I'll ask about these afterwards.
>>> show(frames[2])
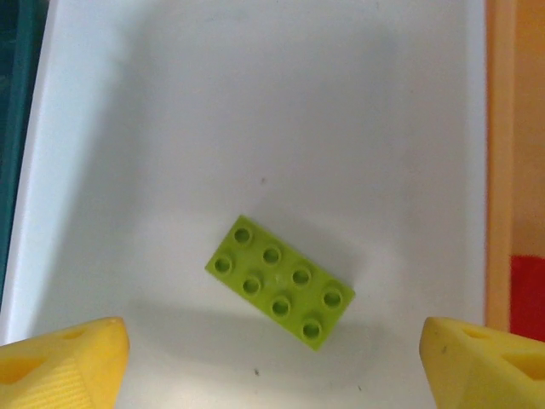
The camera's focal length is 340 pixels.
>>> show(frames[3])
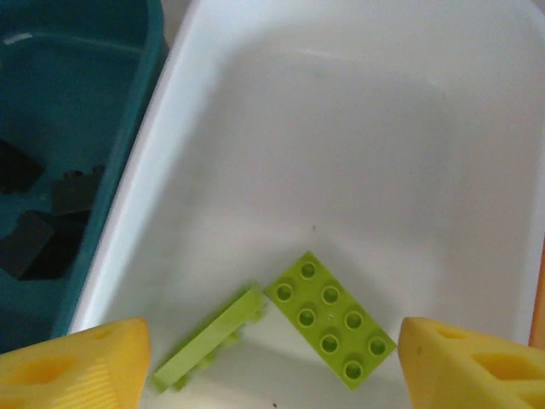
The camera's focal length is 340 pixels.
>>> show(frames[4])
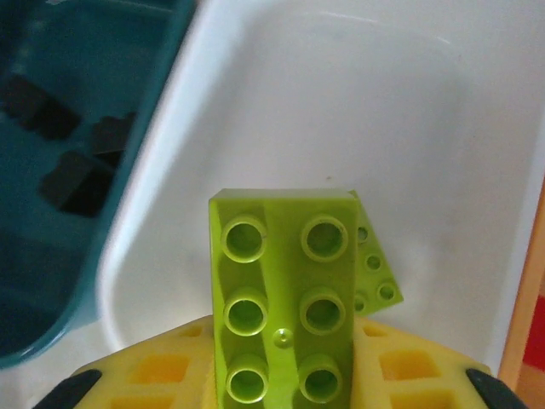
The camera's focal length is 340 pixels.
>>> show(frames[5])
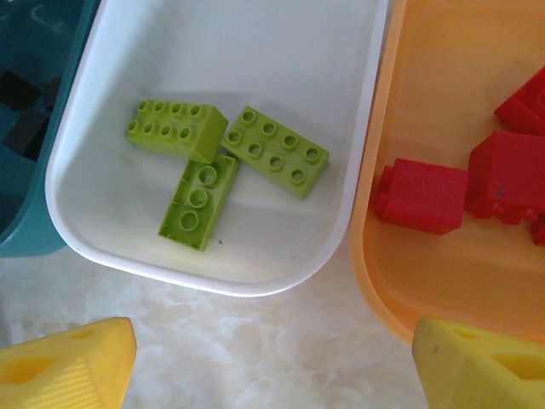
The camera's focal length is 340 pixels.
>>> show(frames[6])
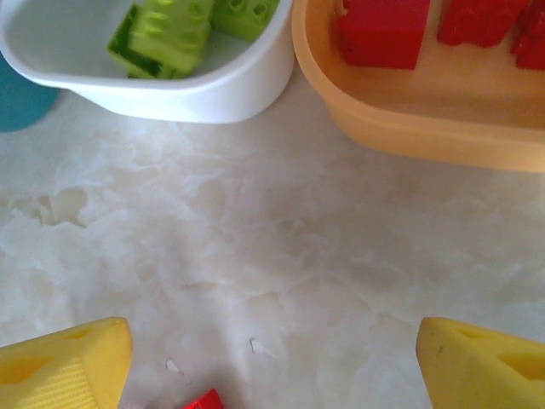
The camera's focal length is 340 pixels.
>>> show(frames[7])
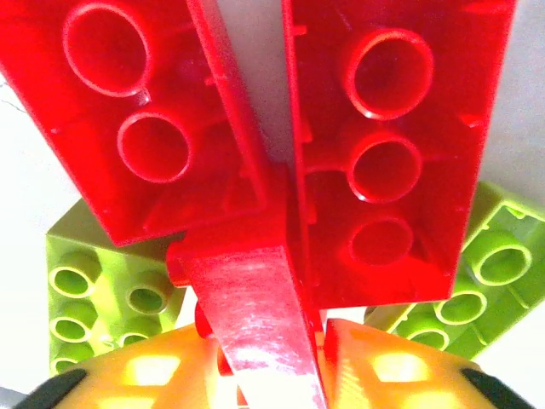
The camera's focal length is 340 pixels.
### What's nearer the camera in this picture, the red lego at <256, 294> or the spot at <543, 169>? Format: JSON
{"answer": "red lego at <256, 294>"}

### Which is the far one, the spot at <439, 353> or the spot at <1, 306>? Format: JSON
{"answer": "spot at <1, 306>"}

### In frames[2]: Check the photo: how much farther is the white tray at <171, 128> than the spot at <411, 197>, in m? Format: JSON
{"answer_m": 0.031}

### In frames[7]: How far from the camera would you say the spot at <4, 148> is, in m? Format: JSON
{"answer_m": 0.080}

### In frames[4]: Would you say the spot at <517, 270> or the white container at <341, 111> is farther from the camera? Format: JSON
{"answer": "white container at <341, 111>"}

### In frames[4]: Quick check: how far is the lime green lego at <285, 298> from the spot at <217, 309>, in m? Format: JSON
{"answer_m": 0.015}

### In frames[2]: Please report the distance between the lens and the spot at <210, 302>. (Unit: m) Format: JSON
{"answer_m": 0.174}

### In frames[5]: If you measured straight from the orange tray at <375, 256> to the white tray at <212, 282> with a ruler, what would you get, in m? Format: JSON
{"answer_m": 0.103}

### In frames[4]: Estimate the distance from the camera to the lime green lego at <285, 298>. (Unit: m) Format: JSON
{"answer_m": 0.070}

